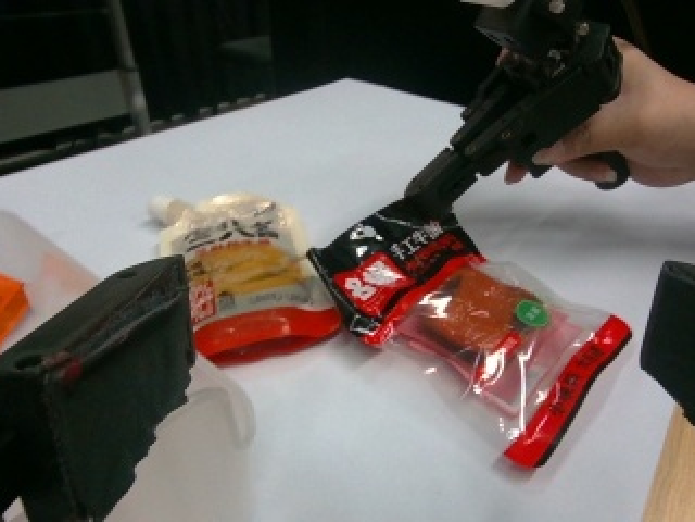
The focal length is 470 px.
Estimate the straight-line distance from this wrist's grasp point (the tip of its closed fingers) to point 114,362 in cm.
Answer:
6.6

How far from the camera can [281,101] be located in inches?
23.48

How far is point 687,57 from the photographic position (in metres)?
0.818

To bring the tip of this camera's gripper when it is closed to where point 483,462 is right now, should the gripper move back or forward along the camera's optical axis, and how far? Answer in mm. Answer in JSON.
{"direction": "forward", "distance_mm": 79}

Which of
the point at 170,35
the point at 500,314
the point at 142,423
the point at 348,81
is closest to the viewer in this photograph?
the point at 142,423

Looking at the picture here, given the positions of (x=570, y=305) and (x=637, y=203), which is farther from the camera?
(x=637, y=203)

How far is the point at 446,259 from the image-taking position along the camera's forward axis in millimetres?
275

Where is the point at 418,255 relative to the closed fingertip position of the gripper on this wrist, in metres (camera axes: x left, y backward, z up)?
(-0.025, -0.165, 0.010)

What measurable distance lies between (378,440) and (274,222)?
179mm

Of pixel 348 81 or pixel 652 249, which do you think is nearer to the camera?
pixel 652 249

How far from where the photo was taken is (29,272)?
10.00 inches

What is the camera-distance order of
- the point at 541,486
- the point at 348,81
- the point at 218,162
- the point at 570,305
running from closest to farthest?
1. the point at 541,486
2. the point at 570,305
3. the point at 218,162
4. the point at 348,81

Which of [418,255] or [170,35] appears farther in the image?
[170,35]

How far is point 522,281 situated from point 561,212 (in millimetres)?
125

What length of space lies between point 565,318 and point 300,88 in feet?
4.854

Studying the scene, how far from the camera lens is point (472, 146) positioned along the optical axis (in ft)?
0.899

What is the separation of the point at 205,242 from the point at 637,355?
257 mm

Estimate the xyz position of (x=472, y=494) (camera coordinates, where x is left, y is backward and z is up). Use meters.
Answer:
(-0.049, -0.180, -0.091)

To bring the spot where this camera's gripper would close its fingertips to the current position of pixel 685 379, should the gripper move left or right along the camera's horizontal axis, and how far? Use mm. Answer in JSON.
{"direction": "right", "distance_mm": 41}

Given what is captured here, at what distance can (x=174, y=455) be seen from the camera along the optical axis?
0.635 ft

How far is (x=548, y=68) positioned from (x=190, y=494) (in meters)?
0.263

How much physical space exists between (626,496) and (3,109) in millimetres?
1834

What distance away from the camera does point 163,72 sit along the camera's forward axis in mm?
2202

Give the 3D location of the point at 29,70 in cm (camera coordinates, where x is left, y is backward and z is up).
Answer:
(107.7, -164.1, 64.5)

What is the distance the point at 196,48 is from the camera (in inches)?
88.87

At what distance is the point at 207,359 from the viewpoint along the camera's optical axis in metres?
0.232

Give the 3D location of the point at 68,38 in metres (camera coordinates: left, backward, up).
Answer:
(0.973, -1.684, 0.779)
